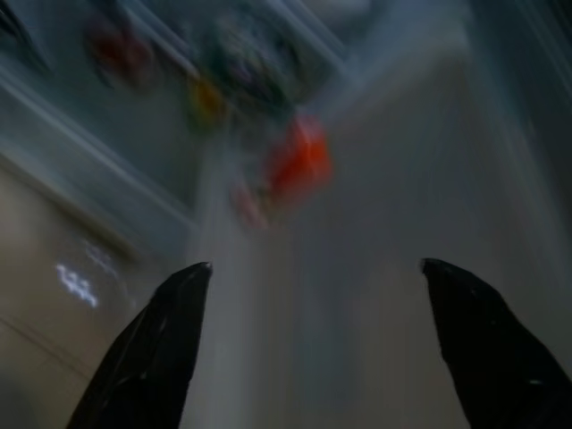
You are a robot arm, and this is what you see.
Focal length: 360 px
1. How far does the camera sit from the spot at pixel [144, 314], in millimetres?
roughly 80 millimetres
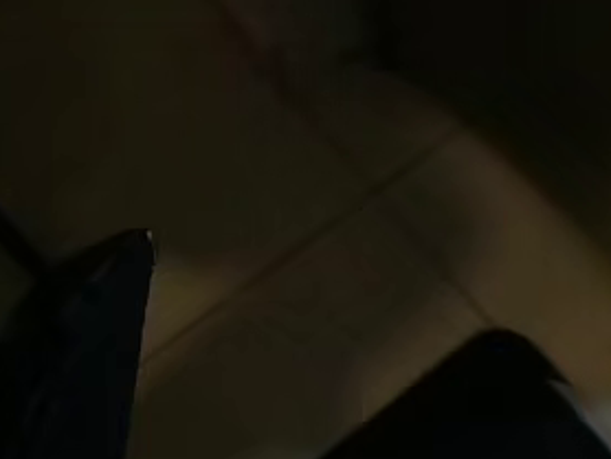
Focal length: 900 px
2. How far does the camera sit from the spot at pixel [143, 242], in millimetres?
roughly 114 millimetres
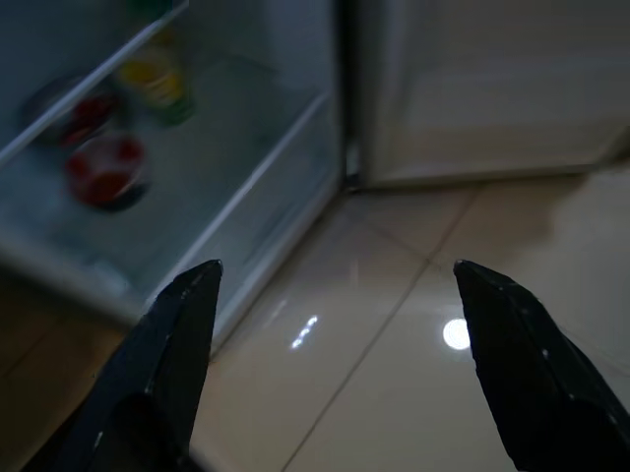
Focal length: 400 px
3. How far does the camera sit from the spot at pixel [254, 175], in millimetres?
roughly 618 millimetres
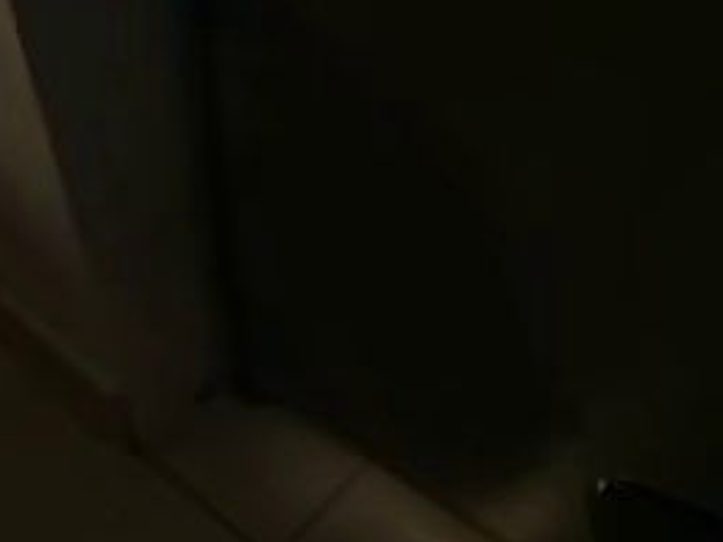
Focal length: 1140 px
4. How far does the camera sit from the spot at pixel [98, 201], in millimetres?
roughly 778 millimetres
